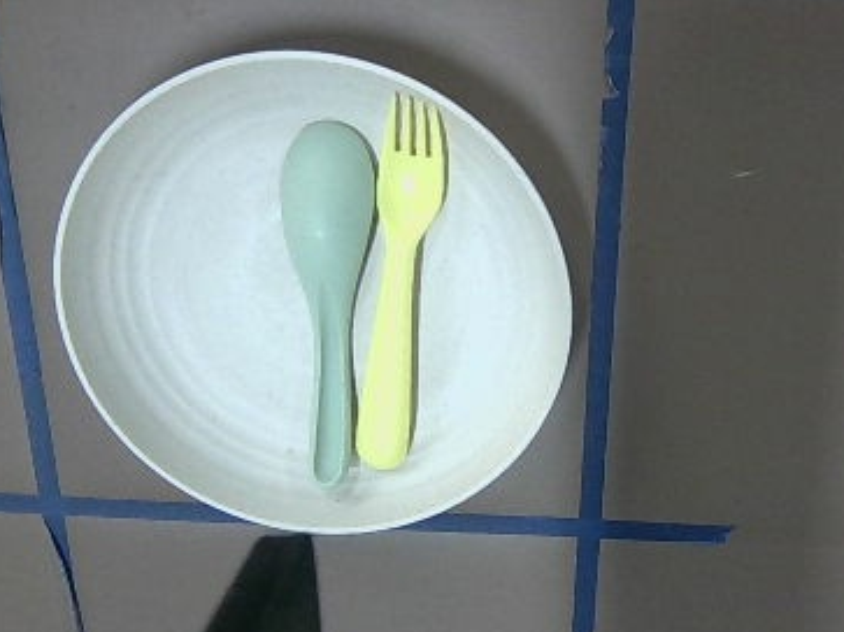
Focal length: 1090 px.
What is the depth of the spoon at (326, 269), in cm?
45.3
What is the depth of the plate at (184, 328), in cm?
41.7
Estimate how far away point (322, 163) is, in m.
0.41
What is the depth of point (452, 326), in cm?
44.8
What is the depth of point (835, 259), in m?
0.43
